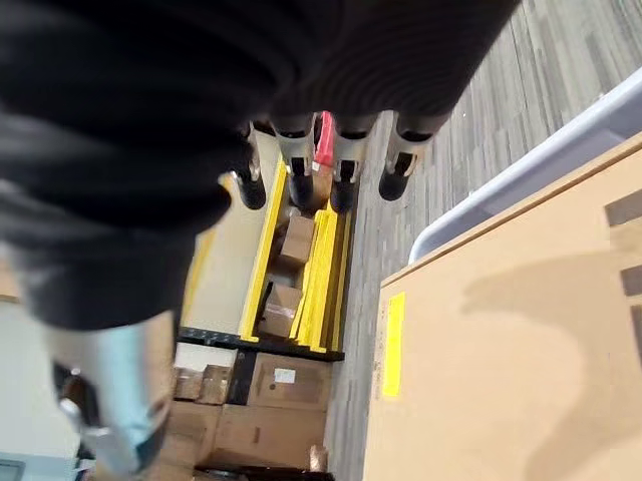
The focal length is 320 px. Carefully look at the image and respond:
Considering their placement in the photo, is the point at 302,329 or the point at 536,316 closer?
the point at 536,316

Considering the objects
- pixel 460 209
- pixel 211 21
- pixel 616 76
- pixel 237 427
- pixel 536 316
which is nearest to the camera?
pixel 211 21

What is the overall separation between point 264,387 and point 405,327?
140.0 centimetres

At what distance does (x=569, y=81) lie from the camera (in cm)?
80.1

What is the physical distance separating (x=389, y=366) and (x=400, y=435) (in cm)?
5.9

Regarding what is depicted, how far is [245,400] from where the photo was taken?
1.502m

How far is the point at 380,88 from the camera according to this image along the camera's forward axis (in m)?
0.076

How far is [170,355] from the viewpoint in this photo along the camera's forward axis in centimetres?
7.1

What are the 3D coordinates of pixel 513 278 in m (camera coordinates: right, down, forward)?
(0.132, 0.014, 0.202)

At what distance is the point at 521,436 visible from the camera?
17.5 centimetres

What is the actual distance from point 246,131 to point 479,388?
0.217 metres

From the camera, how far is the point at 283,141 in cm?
12.7

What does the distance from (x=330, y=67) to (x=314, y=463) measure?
5.766ft

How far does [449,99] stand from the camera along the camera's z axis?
85mm

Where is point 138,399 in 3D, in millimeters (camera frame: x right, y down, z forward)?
(-33, 29, 64)

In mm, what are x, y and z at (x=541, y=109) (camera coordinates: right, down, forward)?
(644, -401, 866)

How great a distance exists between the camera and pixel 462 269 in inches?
9.72

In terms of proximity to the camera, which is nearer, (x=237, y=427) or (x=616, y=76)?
(x=616, y=76)

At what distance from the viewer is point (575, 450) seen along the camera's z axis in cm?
14.9

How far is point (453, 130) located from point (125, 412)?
1413mm

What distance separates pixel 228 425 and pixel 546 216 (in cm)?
157.2

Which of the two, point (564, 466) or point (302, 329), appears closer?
point (564, 466)

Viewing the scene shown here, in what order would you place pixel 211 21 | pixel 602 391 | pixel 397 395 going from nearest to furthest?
pixel 211 21 < pixel 602 391 < pixel 397 395
